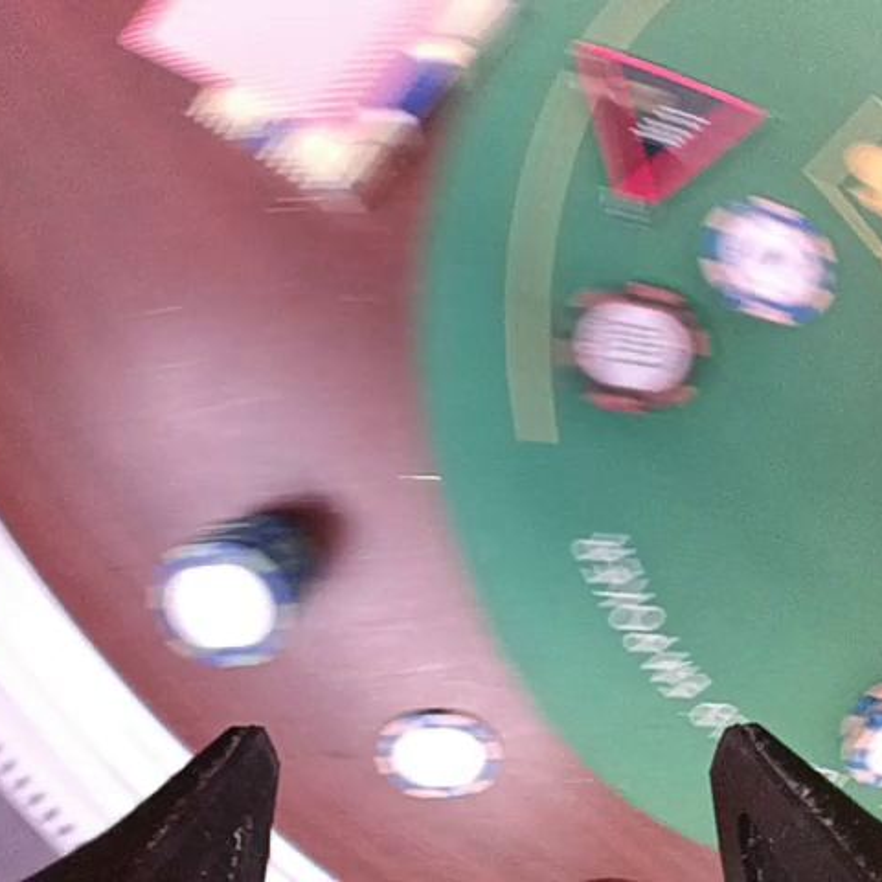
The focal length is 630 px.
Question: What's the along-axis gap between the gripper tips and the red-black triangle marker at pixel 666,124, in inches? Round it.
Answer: 6

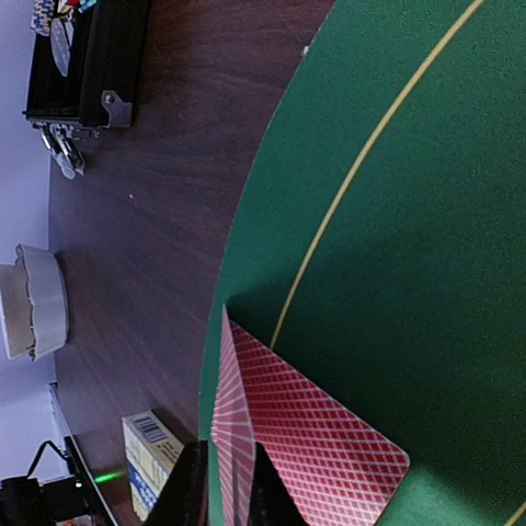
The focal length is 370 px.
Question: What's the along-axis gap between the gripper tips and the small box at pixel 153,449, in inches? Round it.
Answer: 3

